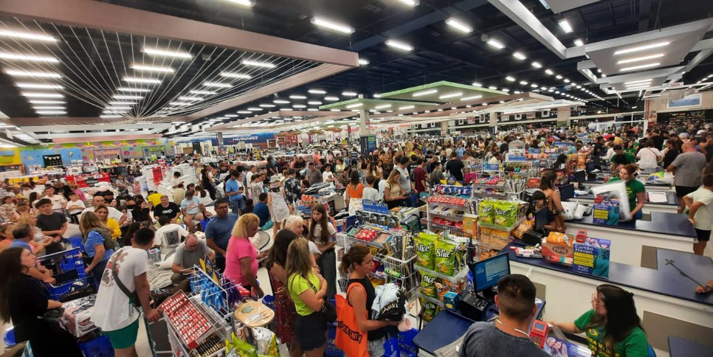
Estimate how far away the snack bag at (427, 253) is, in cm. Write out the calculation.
Opposite edges: (426, 232), (423, 267)
Physical span ≈ 34.7 cm
Span in the image = √((426 - 423)² + (267 - 232)²) = 35 px
Focal length ≈ 290 px
Distance = focal length × physical span / span in the image = 290 × 34.7 / 35 = 287.5 cm
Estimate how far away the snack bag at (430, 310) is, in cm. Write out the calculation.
Opposite edges: (425, 299), (426, 322)
Physical span ≈ 22.2 cm
Span in the image = √((426 - 425)² + (322 - 299)²) = 23 px
Distance = focal length × physical span / span in the image = 290 × 22.2 / 23 = 279.9 cm
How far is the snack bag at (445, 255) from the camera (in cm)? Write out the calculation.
Opposite edges: (446, 240), (443, 274)
Physical span ≈ 32.2 cm
Span in the image = √((446 - 443)² + (274 - 240)²) = 34 px
Distance = focal length × physical span / span in the image = 290 × 32.2 / 34 = 274.6 cm
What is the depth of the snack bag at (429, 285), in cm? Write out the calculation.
Opposite edges: (429, 274), (429, 296)
Physical span ≈ 21.6 cm
Span in the image = 296 - 274 = 22 px
Distance = focal length × physical span / span in the image = 290 × 21.6 / 22 = 284.7 cm
